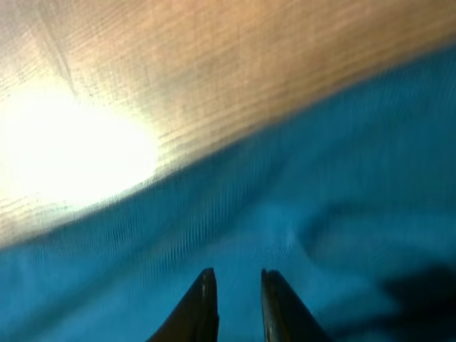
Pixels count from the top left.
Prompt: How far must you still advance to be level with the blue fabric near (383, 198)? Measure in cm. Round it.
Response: about 3 cm

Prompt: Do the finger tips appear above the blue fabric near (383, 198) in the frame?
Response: no

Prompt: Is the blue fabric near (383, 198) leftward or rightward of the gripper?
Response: right

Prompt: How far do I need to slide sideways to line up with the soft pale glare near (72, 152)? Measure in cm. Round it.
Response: left 9 cm

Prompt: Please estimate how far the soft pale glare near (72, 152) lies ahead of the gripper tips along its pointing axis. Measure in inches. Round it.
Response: about 3 in

